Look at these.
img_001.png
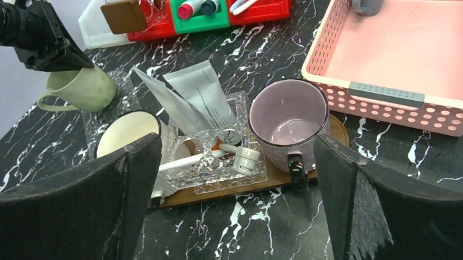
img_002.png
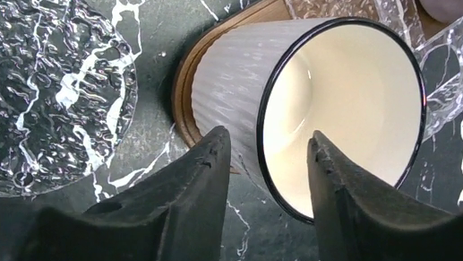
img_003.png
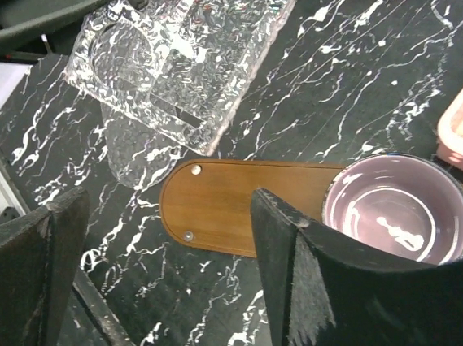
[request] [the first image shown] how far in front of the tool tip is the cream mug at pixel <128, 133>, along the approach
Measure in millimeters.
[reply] The approach-axis offset between the TCP and the cream mug at pixel <128, 133> is 119 mm.
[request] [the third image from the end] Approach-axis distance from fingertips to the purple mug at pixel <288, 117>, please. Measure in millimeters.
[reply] Measured along the approach axis, the fingertips are short of the purple mug at pixel <288, 117> by 148 mm.
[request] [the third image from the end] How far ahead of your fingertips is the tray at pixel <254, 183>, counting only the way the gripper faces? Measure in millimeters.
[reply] The approach depth from the fingertips to the tray at pixel <254, 183> is about 74 mm.
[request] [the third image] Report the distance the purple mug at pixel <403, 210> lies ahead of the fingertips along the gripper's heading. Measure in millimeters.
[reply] The remaining forward travel before the fingers are even with the purple mug at pixel <403, 210> is 71 mm.
